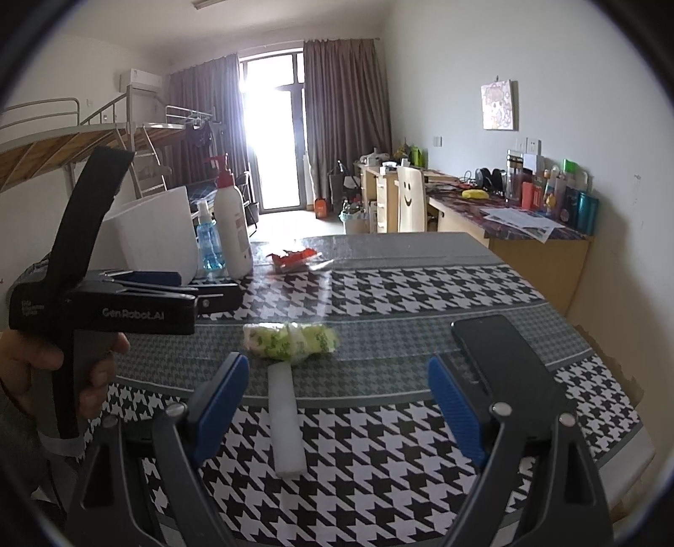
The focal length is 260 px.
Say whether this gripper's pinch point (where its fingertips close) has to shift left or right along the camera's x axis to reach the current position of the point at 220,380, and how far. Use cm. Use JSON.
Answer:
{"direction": "left", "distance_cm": 4.7}

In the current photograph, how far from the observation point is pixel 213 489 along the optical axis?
4.86 inches

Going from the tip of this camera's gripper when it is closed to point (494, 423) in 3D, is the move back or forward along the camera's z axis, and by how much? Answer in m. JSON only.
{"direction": "back", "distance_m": 0.065}

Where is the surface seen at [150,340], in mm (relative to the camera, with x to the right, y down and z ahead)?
(-243, 69, 266)

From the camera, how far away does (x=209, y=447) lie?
66 mm

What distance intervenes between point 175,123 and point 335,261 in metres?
2.86

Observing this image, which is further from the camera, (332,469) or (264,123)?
(264,123)

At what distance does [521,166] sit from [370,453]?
115.8cm

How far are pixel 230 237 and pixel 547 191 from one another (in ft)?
3.64

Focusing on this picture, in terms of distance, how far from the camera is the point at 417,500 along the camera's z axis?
118mm

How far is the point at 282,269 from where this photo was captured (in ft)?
1.26

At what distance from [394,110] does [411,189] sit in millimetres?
2670

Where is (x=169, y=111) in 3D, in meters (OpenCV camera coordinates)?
(-1.702, -1.776, 1.730)

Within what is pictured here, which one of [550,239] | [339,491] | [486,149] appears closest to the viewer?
[339,491]

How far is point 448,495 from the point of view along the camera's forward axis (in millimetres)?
116

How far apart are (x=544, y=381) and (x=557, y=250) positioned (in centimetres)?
70.1

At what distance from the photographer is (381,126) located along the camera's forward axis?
3.13 m

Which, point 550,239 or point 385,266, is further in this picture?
point 550,239

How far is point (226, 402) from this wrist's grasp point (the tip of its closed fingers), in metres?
0.06

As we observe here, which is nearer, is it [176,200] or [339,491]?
[339,491]

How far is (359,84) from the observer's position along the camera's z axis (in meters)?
2.83

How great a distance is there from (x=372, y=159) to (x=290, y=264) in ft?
8.25

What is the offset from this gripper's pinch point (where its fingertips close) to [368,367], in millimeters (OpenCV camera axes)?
(28, 38, 100)

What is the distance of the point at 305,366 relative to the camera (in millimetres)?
234

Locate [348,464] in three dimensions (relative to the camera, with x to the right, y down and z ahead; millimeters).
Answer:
(7, 123, 148)

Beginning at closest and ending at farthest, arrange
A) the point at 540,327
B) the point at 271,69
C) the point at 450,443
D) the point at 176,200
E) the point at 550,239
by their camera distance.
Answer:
1. the point at 450,443
2. the point at 540,327
3. the point at 176,200
4. the point at 550,239
5. the point at 271,69

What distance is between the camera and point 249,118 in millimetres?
3089
